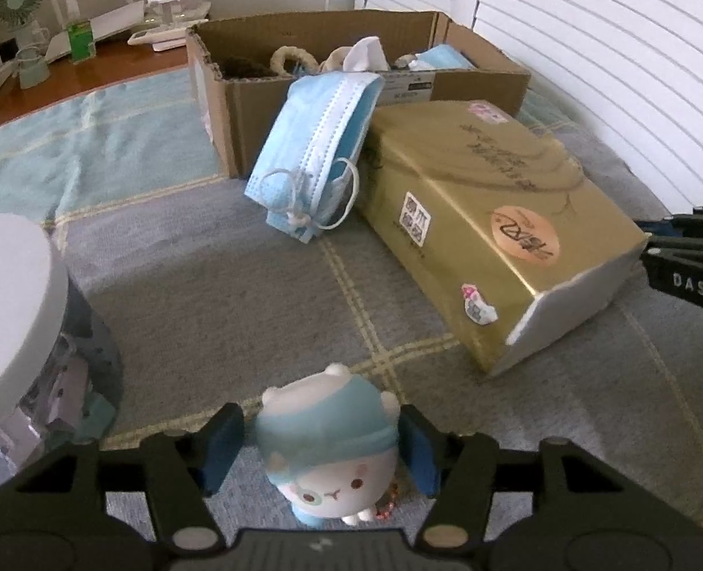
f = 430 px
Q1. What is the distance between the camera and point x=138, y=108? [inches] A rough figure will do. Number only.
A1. 12

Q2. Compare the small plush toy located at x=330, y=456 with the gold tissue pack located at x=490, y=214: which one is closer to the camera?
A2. small plush toy

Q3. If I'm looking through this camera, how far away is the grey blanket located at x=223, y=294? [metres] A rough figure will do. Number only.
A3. 0.20

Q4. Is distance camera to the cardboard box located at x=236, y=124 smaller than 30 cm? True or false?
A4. True.

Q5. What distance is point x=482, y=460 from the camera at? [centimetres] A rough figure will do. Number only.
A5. 9

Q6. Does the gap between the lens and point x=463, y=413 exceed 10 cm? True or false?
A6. True.

